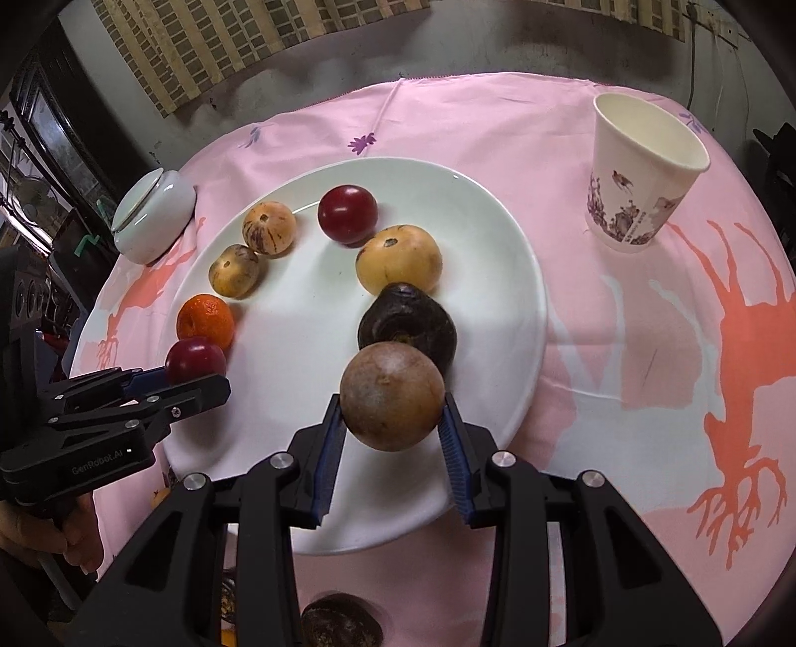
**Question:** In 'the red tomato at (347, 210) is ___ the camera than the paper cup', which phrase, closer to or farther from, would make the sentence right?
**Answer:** farther from

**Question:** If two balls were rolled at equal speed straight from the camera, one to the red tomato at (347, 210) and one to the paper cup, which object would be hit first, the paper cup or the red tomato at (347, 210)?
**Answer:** the paper cup

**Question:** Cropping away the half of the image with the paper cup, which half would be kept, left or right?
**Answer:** left

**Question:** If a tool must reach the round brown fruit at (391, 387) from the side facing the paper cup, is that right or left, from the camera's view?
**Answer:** right

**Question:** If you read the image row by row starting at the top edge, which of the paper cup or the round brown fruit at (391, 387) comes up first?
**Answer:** the paper cup

